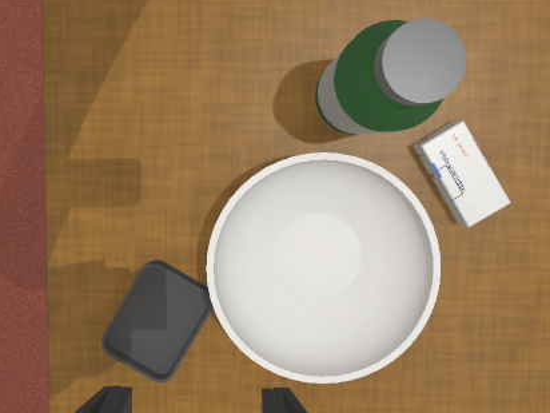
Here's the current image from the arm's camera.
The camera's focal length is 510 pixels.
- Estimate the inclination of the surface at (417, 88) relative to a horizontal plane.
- 0°.
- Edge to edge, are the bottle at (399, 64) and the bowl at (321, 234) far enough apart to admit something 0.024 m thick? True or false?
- False.
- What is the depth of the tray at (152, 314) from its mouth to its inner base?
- 0.008 m.
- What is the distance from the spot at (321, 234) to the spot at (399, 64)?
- 0.162 m.
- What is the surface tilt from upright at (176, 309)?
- 90°.
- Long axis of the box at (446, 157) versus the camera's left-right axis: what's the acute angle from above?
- 59°.
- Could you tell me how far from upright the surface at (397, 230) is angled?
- 52°.
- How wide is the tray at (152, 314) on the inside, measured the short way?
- 0.048 m.
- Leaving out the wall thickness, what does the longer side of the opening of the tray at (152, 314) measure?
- 0.063 m.
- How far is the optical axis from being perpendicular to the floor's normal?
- 83°.
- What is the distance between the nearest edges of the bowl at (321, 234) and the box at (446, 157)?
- 0.025 m.
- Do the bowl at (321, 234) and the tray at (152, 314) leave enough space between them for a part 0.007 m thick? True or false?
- True.
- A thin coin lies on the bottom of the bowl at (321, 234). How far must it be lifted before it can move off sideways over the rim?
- 0.033 m.
